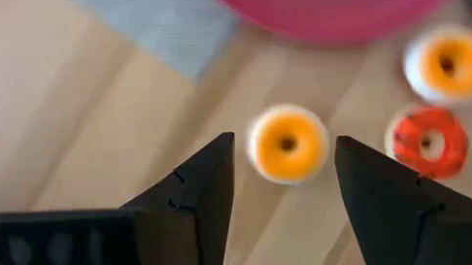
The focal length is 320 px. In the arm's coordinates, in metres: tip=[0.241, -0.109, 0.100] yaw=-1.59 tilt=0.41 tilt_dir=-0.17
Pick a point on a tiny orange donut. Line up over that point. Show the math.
Tiny orange donut: at (286, 144)
Spot straight below the gripper: (265, 129)
Offset right in the picture: about 0.017 m
Offset up in the picture: about -0.012 m
Picture right, in the arm's axes = (cos(yaw), sin(yaw)) = (cos(-1.59), sin(-1.59)) = (-0.019, -1.000)
Picture up, in the arm's axes = (-sin(yaw), cos(yaw)) = (1.000, -0.019)
Move = offset right * picture right + offset up * picture up = 0.017 * (-0.019, -1.000) + (-0.012) * (1.000, -0.019) = (-0.012, -0.017) m
New position = tip + move = (0.241, -0.109) + (-0.012, -0.017) = (0.229, -0.126) m
Distance to move = sqrt((-0.012)^2 + (-0.017)^2) = 0.021 m
Lined up already (within 0.02 m)? 0.021 >= 0.02, so no
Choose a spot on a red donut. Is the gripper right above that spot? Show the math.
Red donut: at (429, 141)
Spot straight below the gripper: (265, 129)
Offset right in the picture: about 0.123 m
Offset up in the picture: about -0.010 m
Picture right, in the arm's axes = (cos(yaw), sin(yaw)) = (cos(-1.59), sin(-1.59)) = (-0.019, -1.000)
Picture up, in the arm's axes = (-sin(yaw), cos(yaw)) = (1.000, -0.019)
Move = offset right * picture right + offset up * picture up = 0.123 * (-0.019, -1.000) + (-0.010) * (1.000, -0.019) = (-0.012, -0.123) m
New position = tip + move = (0.241, -0.109) + (-0.012, -0.123) = (0.229, -0.232) m
Distance to move = sqrt((-0.012)^2 + (-0.123)^2) = 0.124 m
Lined up (within 0.02 m)? 0.124 >= 0.02, so no
